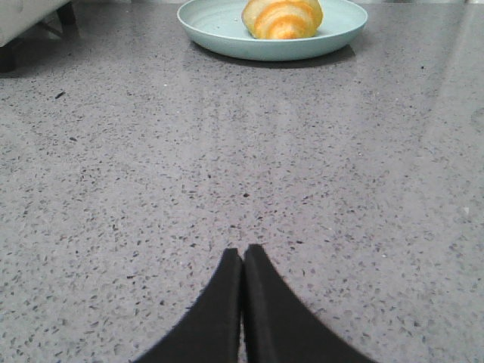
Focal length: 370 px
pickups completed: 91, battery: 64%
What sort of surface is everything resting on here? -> It is a smooth grey surface with dark speckles, like a stone countertop.
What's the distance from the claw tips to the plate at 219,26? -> approximately 37.7 centimeters
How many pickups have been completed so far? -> 91 pickups
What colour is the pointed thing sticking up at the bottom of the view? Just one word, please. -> Black
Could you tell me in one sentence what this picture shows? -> A speckled surface stretches away to a pale dish holding a rounded yellow-orange item at the top, with a dark pointed gripper part at the bottom edge.
